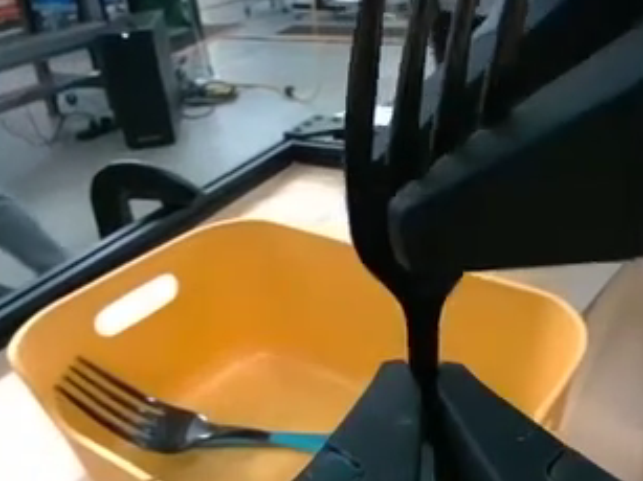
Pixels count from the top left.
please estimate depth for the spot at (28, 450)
approx. 33.6cm
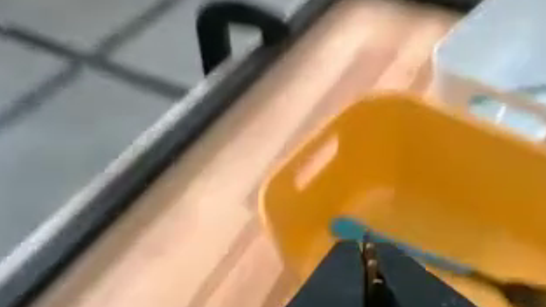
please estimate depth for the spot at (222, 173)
approx. 44.8cm
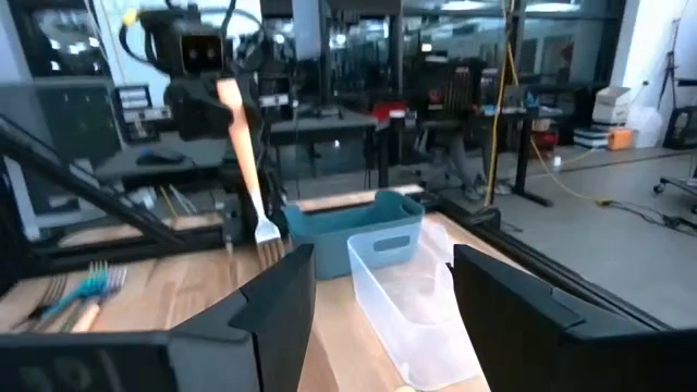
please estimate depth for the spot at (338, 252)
approx. 50.1cm
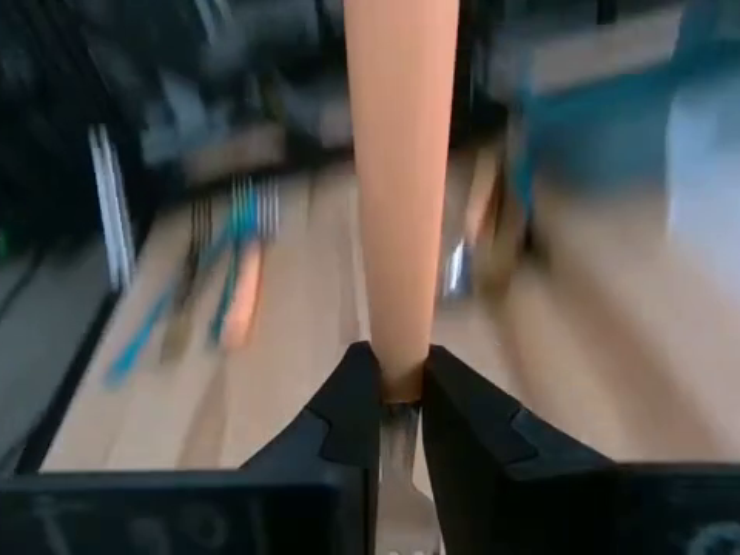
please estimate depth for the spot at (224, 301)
approx. 42.5cm
